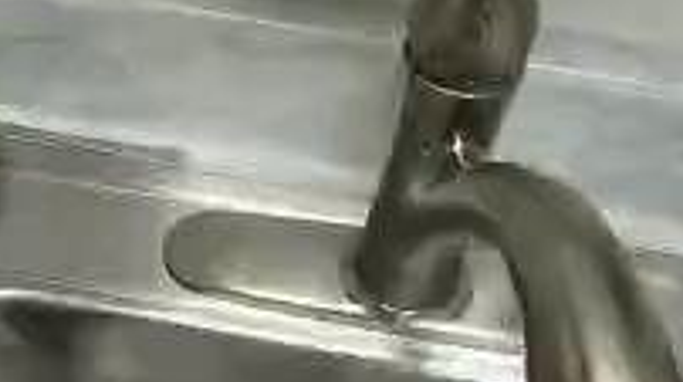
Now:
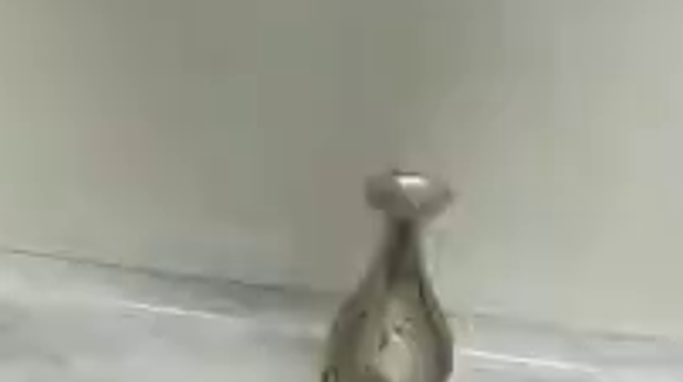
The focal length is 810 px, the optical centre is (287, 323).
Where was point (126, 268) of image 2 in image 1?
out of view
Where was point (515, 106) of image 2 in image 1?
out of view
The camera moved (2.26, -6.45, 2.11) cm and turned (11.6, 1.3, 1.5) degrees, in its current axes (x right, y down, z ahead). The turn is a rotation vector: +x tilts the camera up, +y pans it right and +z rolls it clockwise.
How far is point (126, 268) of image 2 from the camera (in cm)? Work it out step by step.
Match in image 1: out of view, so can't triangulate
Depth ≈ 43.4 cm
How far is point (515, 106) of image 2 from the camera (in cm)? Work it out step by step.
Match in image 1: out of view, so can't triangulate
Depth ≈ 33.1 cm
